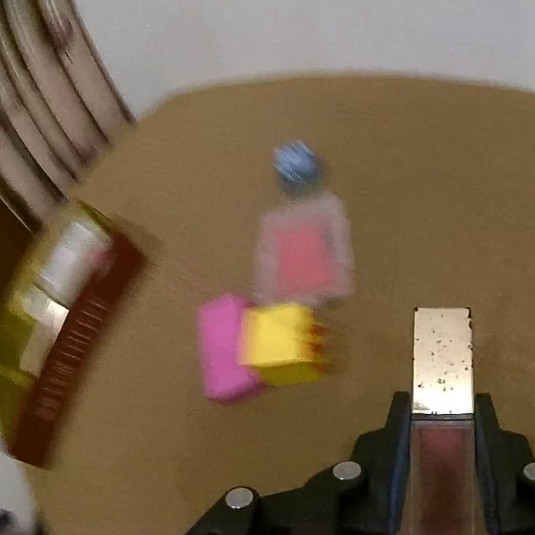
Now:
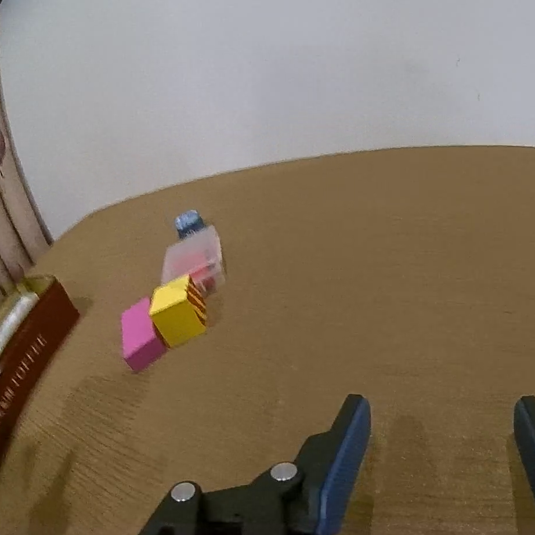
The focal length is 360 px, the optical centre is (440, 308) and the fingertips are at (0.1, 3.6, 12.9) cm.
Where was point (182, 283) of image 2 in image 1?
[298, 322]
